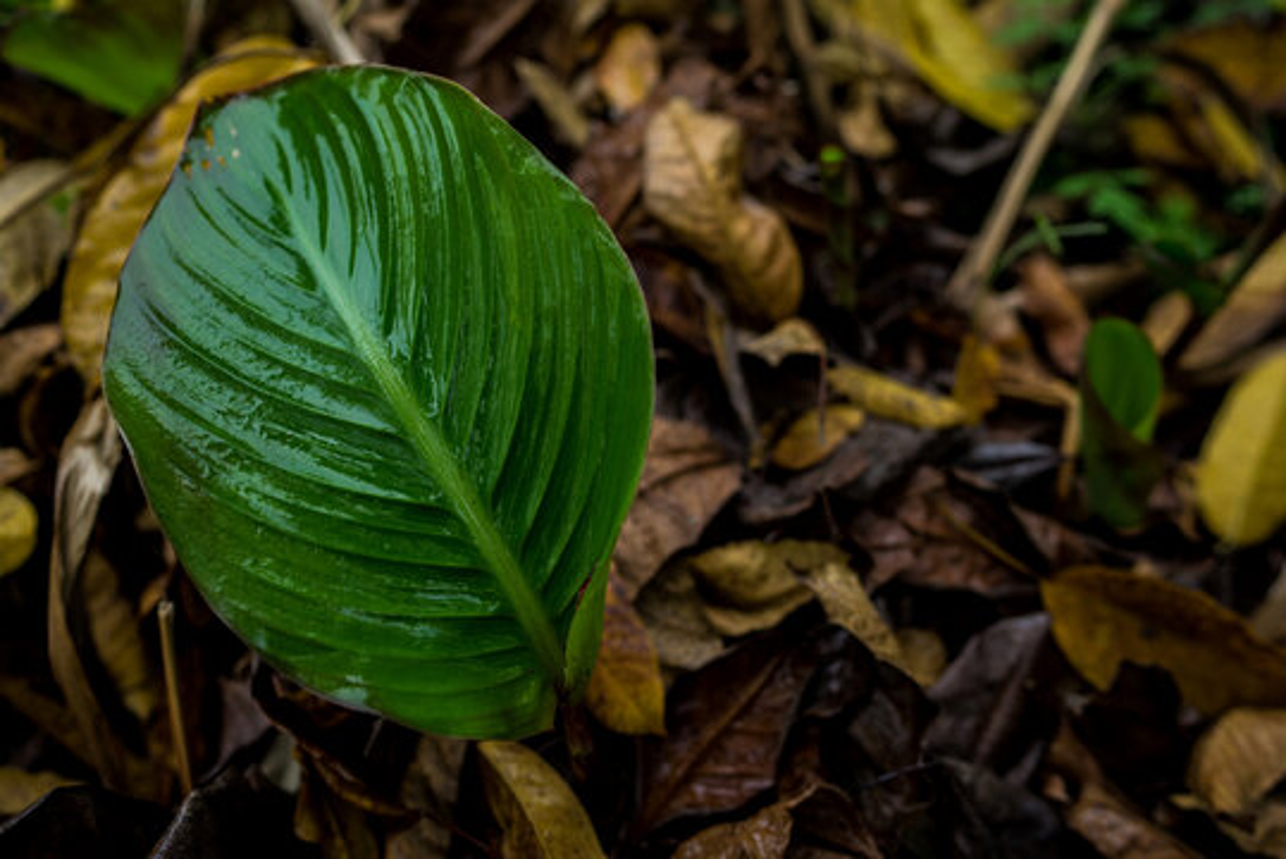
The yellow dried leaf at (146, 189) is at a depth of thirty-eight centimetres.
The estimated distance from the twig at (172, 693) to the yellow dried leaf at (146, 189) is eighteen centimetres.
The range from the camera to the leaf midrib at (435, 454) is twenty-five centimetres.
